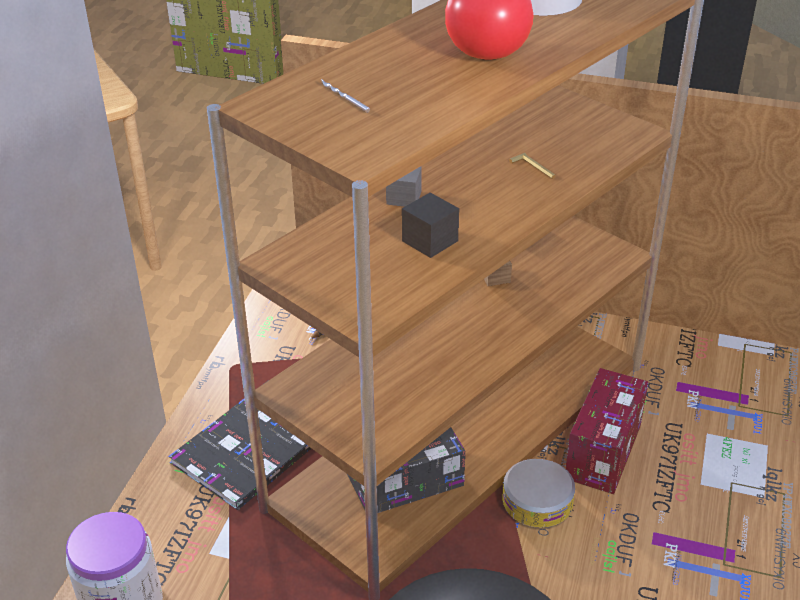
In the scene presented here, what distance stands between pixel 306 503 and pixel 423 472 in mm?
147

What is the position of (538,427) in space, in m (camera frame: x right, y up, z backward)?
(0.177, -0.163, -1.438)

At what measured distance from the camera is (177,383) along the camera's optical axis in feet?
8.044

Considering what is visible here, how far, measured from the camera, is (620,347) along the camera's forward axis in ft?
5.191

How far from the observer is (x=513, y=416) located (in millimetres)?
1453

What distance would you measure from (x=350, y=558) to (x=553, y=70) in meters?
0.590

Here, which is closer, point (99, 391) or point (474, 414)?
point (474, 414)

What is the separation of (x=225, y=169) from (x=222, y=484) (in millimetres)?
479

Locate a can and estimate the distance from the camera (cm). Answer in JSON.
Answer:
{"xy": [538, 493], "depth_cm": 132.9}

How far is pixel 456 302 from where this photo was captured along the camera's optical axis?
1.354 metres

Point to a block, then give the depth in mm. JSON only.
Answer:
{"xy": [430, 224], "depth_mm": 1104}

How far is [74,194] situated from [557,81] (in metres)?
0.858

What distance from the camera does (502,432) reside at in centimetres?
143.1

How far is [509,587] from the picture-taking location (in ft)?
4.096

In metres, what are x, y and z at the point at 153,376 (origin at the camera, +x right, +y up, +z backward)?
(-0.443, -0.137, -2.025)

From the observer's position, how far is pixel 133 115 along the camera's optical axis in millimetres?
2499

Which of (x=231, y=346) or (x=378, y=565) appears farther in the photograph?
(x=231, y=346)

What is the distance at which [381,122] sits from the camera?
988mm

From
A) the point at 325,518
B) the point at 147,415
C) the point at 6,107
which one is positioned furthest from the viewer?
the point at 147,415
